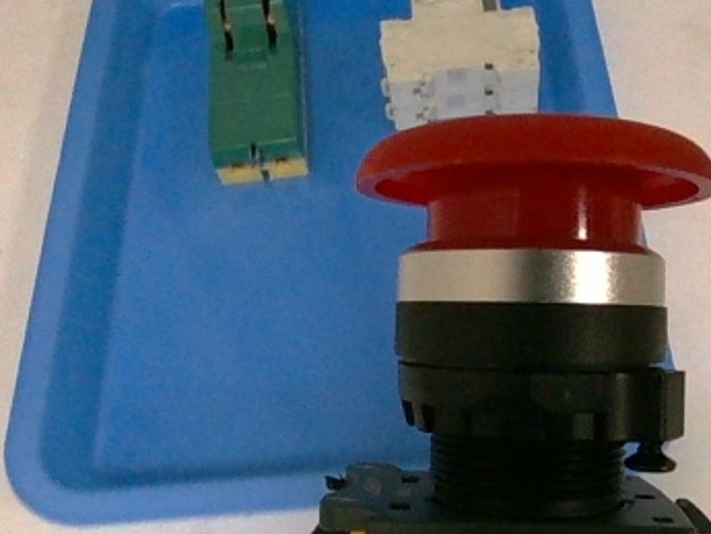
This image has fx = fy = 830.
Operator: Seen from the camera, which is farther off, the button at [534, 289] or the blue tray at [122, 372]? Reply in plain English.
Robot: My answer is the blue tray.
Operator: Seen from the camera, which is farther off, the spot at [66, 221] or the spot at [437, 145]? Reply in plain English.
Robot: My answer is the spot at [66, 221].
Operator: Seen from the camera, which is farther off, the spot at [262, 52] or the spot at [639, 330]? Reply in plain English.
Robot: My answer is the spot at [262, 52].
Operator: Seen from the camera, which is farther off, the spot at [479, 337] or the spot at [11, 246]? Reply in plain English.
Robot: My answer is the spot at [11, 246].
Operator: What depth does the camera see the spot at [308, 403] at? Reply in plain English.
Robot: 0.350 meters or so.
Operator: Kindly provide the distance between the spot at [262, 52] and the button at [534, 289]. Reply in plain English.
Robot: I'd say 0.360 meters.
